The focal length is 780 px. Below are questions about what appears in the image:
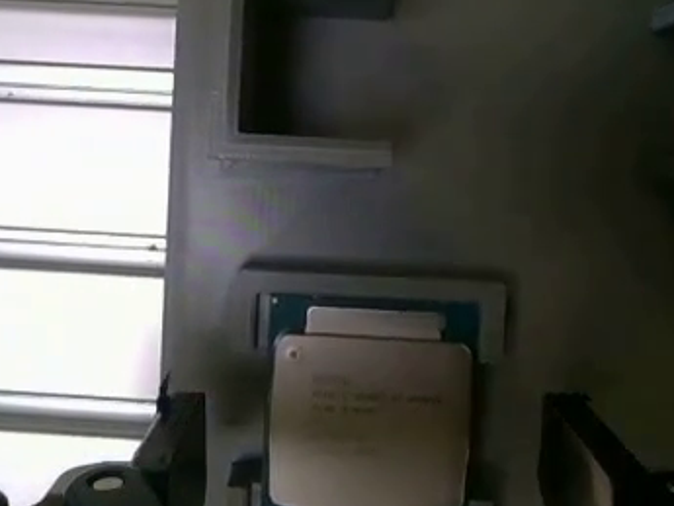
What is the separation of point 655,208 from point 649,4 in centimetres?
4.6

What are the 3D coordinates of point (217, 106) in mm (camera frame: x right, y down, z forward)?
(-21, -26, 136)

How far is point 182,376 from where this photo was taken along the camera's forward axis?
180mm

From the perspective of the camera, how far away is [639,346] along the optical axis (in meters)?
0.181

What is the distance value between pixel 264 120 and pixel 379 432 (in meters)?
0.072

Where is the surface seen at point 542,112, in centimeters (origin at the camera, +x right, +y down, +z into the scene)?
(4.6, -3.2, 17.3)

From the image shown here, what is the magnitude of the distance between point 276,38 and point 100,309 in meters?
0.077

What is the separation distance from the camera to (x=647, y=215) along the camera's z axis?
0.177 meters

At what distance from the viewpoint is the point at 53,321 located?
0.186 metres

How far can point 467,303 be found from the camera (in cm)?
16.8

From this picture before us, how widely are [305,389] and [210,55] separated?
7.6cm

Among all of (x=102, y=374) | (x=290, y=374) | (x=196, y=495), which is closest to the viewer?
(x=196, y=495)

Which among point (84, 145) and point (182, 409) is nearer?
point (182, 409)

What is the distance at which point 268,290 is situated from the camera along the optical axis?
169 millimetres

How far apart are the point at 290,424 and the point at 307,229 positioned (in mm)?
42

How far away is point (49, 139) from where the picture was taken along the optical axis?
18.0 cm

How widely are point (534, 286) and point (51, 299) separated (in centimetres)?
11.4

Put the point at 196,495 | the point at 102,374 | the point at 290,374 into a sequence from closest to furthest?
the point at 196,495
the point at 290,374
the point at 102,374

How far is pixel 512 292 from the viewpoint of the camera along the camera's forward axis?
0.179 meters

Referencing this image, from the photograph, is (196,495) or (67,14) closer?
(196,495)

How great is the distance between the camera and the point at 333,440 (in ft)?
0.549

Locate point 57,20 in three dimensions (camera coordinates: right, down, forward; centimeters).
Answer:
(-6.6, -5.5, 17.6)

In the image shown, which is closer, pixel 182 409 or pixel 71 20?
pixel 182 409
